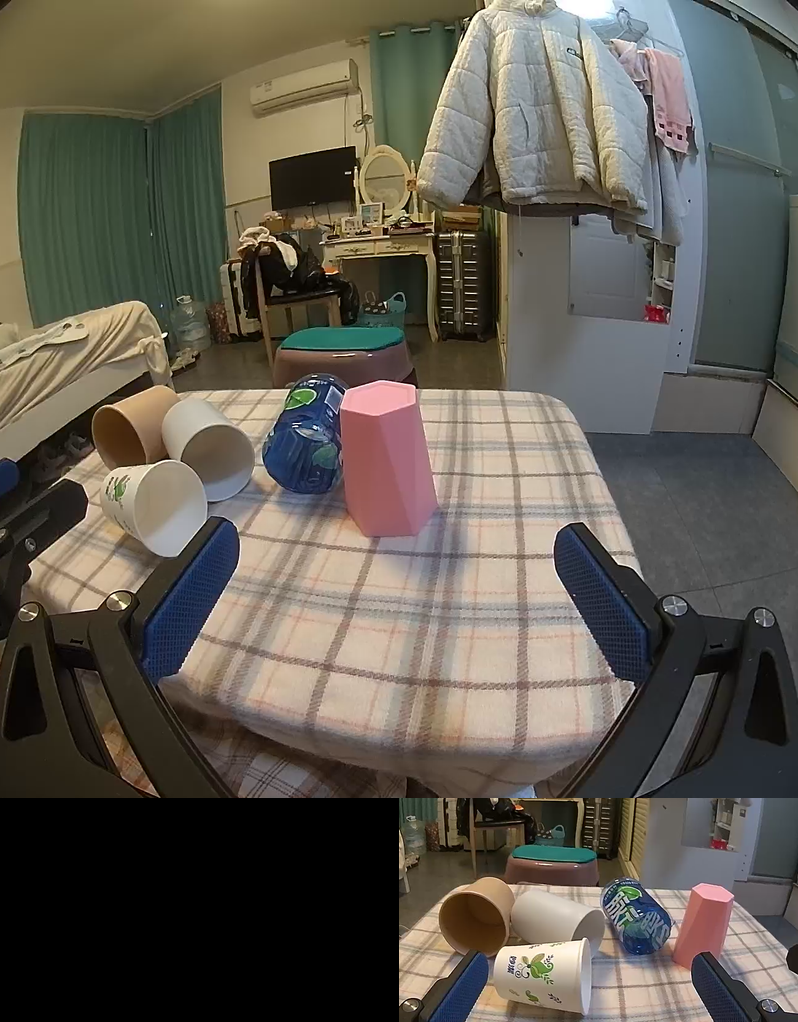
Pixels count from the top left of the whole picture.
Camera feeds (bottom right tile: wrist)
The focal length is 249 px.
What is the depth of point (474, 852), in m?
1.761
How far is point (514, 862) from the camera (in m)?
0.825
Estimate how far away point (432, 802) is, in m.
2.729
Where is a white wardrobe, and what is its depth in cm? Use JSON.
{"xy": [695, 832], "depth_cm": 142.7}
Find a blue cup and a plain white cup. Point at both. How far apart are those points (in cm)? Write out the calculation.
Blue cup: pixel (634, 918), depth ≈ 27.9 cm
Plain white cup: pixel (555, 921), depth ≈ 26.1 cm
Gap across the image ≈ 8.8 cm
Depth gap = 27.9 − 26.1 = 1.8 cm
Total distance = √(gap across the image² + depth gap²) = √(8.8² + 1.8²) = 9.0 cm
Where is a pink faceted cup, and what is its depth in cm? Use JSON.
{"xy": [703, 925], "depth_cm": 25.7}
